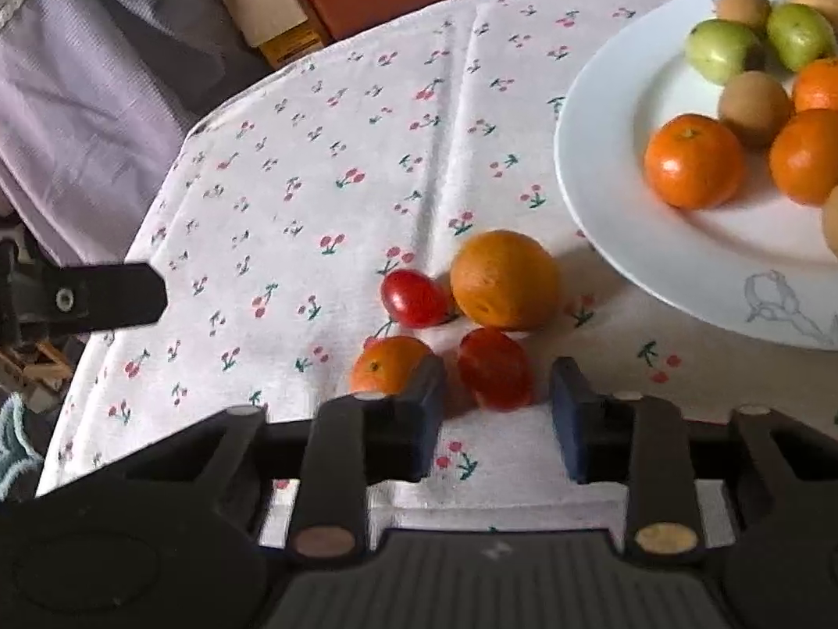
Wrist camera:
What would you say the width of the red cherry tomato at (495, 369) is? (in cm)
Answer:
2.0 cm
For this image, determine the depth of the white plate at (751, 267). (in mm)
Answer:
161 mm
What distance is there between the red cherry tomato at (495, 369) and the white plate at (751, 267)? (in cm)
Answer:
8.1 cm
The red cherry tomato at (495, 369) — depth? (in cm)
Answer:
16.3 cm
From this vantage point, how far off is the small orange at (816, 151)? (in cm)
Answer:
15.5 cm
